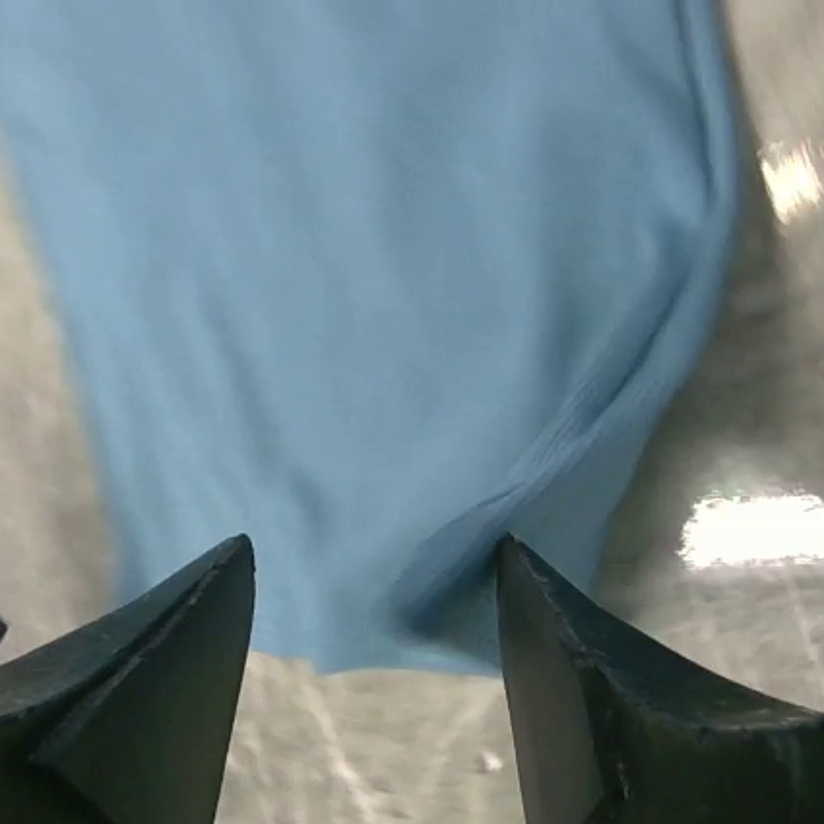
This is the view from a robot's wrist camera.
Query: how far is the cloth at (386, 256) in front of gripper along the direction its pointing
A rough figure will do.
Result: Still 4 inches.
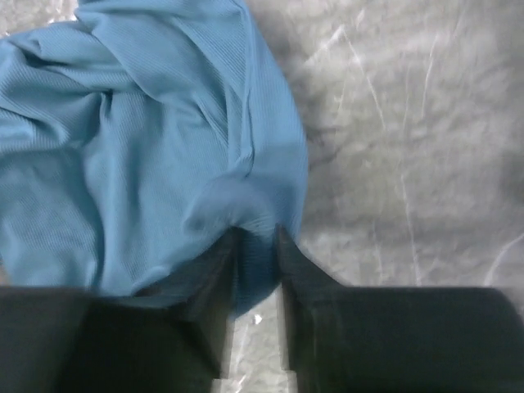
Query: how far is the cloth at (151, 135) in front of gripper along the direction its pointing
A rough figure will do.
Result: Still 4 inches.
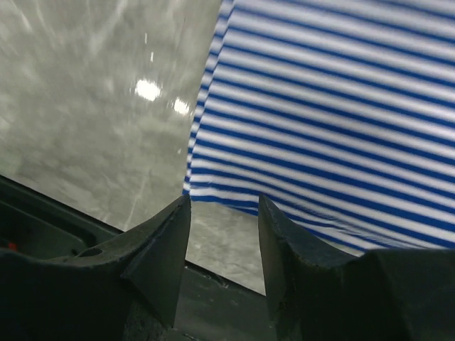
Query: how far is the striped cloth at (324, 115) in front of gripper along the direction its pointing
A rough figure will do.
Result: Still 2 inches.
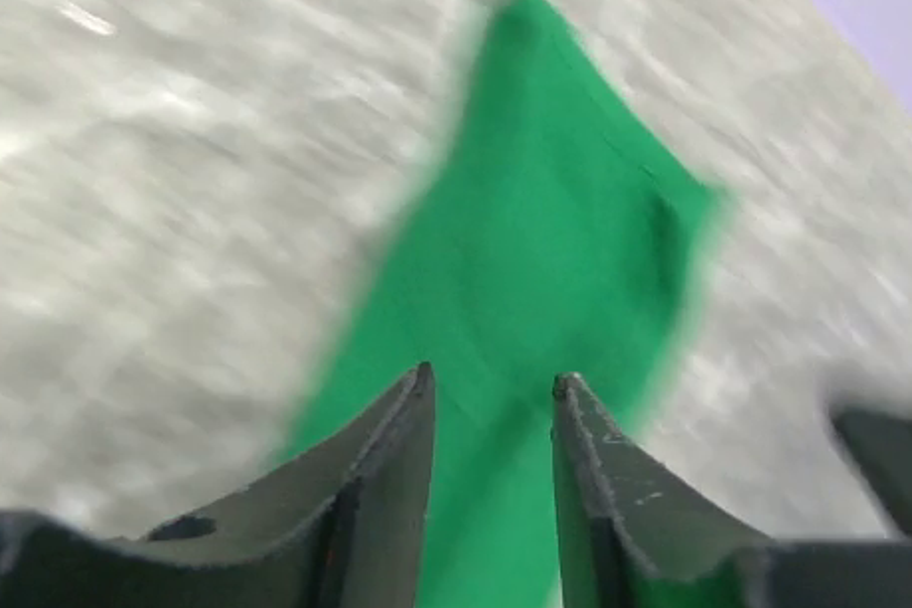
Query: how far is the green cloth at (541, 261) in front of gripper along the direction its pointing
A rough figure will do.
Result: Still 7 inches.
